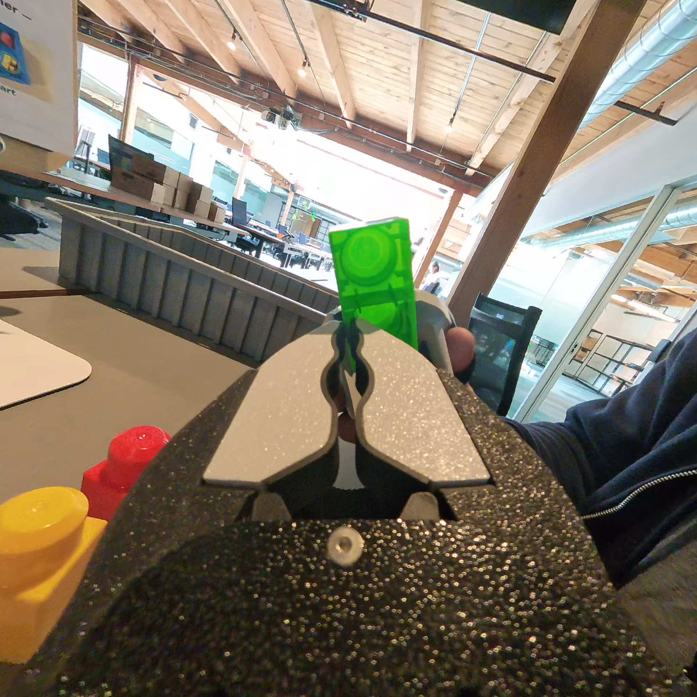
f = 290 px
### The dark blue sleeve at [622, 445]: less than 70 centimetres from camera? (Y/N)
Y

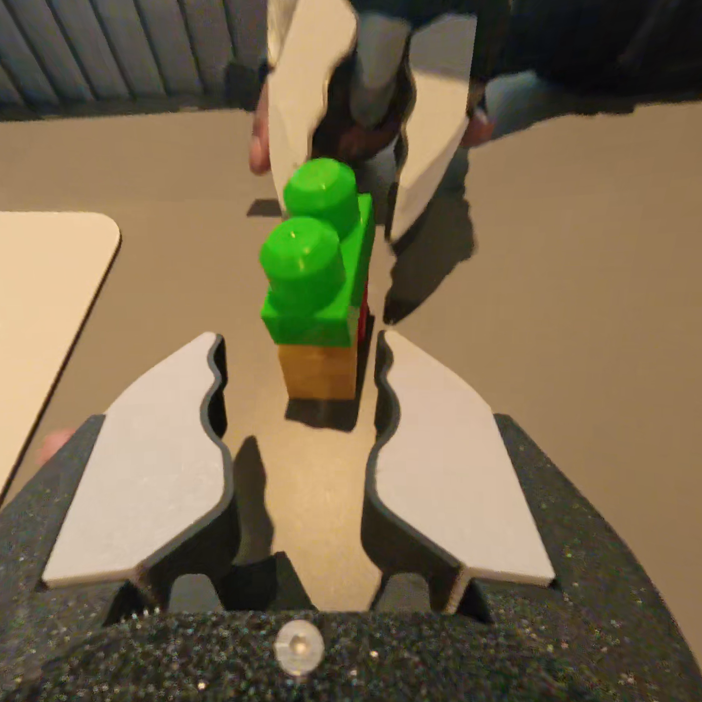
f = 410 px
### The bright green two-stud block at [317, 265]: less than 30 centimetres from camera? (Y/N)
Y

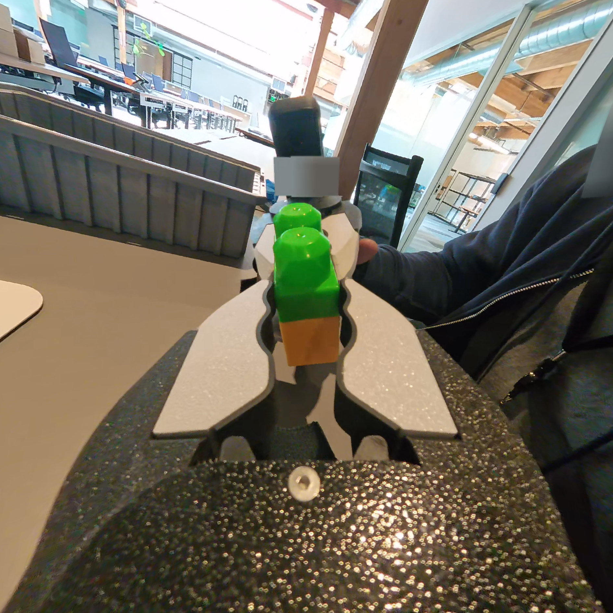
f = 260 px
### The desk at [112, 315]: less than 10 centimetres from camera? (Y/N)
N

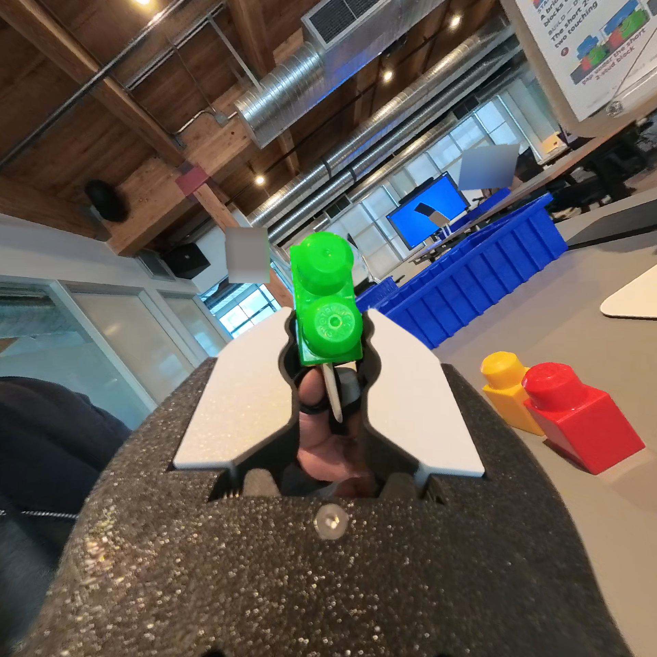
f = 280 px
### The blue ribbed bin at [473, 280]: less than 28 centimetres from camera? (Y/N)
N

